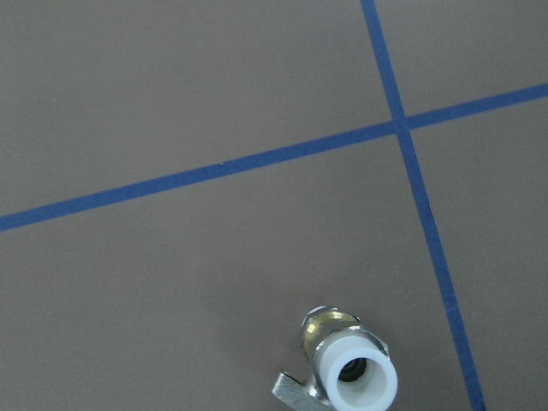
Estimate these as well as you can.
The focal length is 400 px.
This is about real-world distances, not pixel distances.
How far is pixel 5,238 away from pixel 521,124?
14.9 in.
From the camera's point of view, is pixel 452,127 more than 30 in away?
No.
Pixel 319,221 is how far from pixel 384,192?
2.0 in.
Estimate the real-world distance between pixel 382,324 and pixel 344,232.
2.8 in.
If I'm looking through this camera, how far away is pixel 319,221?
11.2 in.
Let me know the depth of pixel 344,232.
11.2 in.
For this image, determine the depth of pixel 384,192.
11.3 in.
